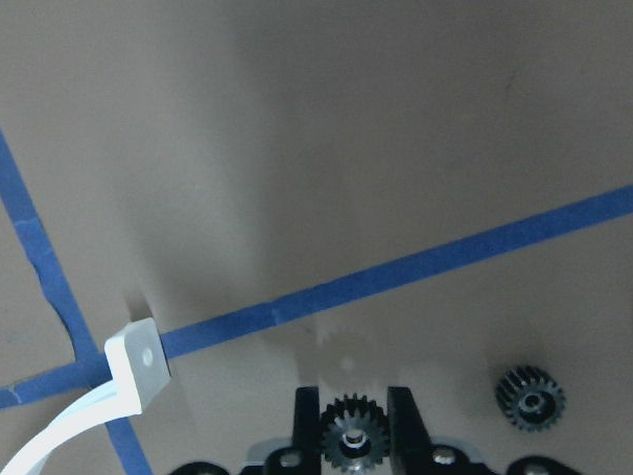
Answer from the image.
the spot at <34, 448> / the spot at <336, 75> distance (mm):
166
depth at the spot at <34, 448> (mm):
169
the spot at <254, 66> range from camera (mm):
161
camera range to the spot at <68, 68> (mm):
160
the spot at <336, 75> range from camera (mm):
161
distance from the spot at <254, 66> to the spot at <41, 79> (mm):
71
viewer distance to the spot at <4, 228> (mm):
169
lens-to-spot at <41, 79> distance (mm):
161
